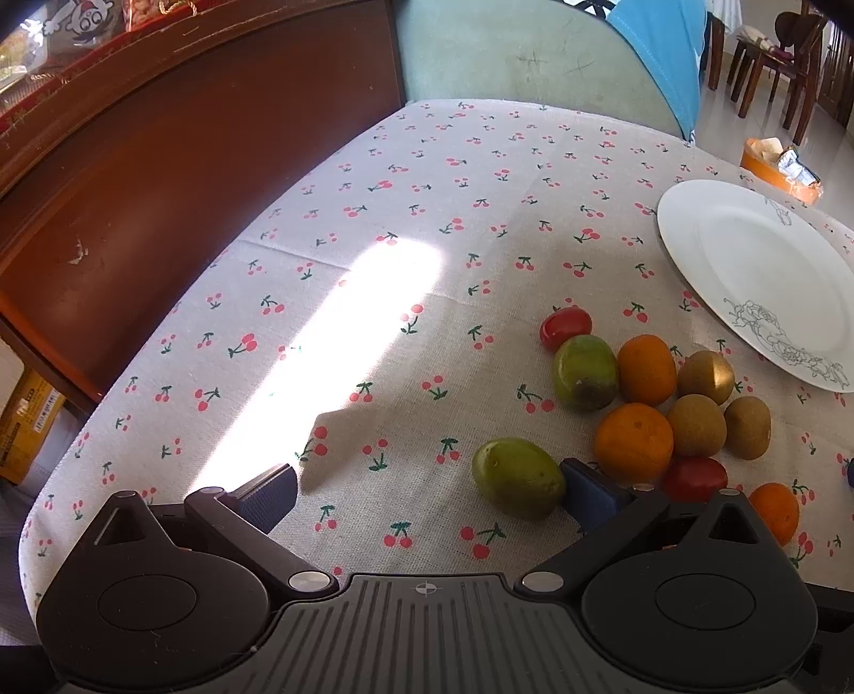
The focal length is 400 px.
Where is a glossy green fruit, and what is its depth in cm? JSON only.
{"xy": [514, 473], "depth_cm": 13.3}
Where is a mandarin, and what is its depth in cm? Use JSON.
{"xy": [633, 447], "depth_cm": 13.6}
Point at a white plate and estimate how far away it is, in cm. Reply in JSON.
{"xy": [754, 261], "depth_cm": 20.4}
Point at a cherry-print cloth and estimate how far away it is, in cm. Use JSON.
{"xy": [360, 340], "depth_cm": 19.9}
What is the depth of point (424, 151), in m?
0.305
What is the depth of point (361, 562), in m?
0.141
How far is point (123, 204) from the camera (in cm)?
18.0
